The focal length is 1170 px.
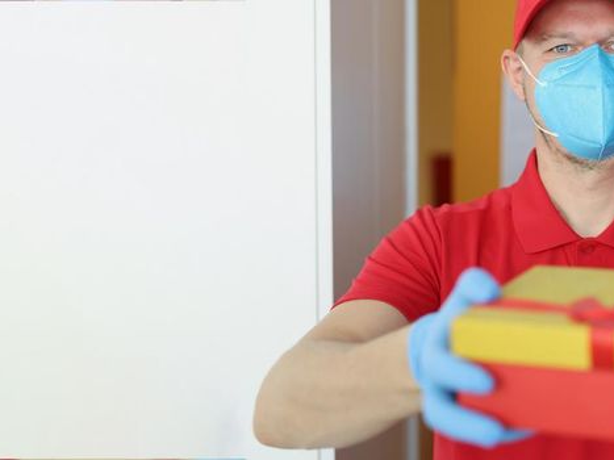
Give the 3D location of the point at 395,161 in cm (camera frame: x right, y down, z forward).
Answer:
(17, -13, 227)

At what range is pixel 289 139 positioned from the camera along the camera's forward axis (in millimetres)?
1834

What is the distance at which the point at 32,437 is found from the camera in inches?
75.8

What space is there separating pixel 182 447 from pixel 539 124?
0.82m

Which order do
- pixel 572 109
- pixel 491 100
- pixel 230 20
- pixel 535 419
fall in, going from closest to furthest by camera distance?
pixel 535 419
pixel 572 109
pixel 230 20
pixel 491 100

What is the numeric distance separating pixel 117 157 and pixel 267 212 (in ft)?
0.87

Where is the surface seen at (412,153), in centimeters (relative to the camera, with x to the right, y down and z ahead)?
(21, -15, 232)

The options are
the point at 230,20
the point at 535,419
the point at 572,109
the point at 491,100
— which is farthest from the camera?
the point at 491,100

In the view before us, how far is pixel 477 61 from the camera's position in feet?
7.58

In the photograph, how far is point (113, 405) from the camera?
191 cm

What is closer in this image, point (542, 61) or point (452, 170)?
point (542, 61)

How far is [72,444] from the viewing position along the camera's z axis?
1921 millimetres

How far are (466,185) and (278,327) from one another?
661 mm

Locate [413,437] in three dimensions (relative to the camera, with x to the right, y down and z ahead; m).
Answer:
(0.21, 0.42, 2.34)

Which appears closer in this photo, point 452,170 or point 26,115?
point 26,115

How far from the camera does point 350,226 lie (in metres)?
1.95

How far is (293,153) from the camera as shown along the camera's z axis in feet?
6.02

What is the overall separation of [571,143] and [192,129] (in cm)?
68

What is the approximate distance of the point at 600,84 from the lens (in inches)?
53.7

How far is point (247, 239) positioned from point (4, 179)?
420 millimetres

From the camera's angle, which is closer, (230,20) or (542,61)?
(542,61)

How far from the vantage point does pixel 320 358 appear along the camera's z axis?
3.93 ft

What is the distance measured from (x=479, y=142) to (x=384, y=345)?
1.30 meters
